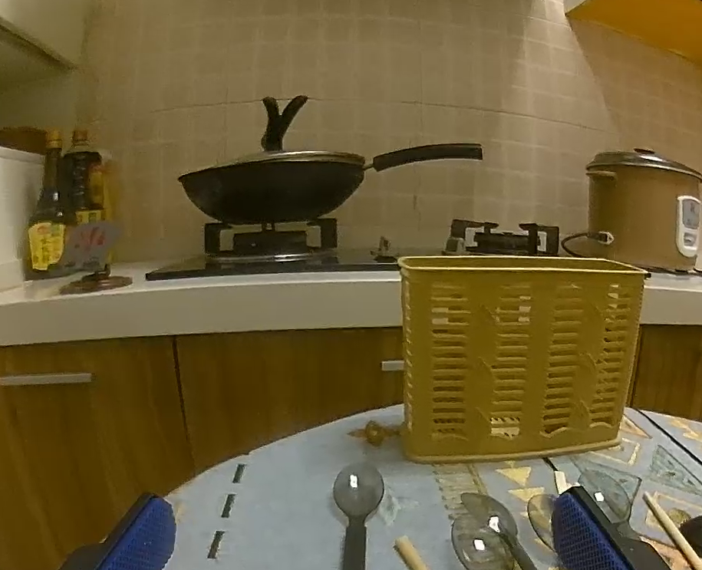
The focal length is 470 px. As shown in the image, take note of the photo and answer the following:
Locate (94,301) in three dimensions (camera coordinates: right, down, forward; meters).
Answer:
(-0.278, 0.008, 0.460)

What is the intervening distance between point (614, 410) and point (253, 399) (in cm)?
37.3

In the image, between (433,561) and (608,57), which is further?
(608,57)

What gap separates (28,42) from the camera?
2.333ft

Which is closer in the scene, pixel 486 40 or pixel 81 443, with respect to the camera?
pixel 81 443

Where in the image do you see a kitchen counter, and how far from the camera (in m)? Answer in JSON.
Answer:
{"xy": [211, 305], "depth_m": 0.475}

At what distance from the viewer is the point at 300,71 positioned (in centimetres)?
102.0

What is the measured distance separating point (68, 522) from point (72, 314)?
0.981ft

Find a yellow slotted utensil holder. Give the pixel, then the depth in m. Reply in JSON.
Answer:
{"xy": [522, 355], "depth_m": 0.311}

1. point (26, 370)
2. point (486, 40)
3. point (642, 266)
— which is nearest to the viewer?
point (26, 370)

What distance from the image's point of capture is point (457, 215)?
110.2 cm

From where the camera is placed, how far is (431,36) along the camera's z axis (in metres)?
1.038

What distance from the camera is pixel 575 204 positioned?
1130 mm

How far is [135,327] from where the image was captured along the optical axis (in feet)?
1.539

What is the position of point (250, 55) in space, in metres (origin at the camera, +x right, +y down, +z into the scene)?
(-0.233, -0.546, 1.001)

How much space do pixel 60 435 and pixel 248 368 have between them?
26.3cm

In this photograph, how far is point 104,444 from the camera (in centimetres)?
49.3

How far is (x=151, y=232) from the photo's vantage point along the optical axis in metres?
1.023

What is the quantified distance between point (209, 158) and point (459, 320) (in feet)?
2.864
